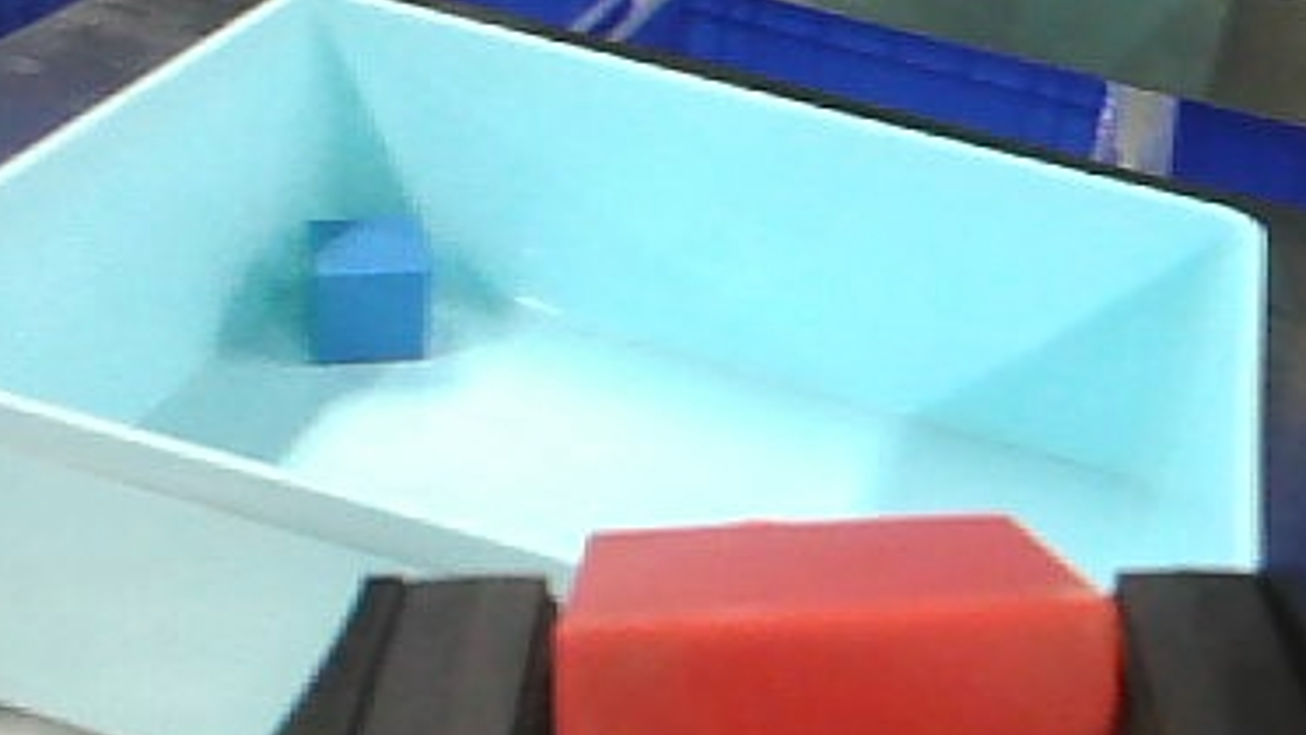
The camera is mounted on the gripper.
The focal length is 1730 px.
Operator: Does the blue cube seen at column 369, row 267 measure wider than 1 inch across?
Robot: yes
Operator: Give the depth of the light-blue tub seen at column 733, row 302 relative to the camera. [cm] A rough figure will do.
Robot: It's about 58 centimeters away.
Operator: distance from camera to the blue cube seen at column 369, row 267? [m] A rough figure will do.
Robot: I'd say 0.54 meters.
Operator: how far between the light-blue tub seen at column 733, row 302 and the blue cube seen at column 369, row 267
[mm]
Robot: Roughly 118 millimeters in a straight line.
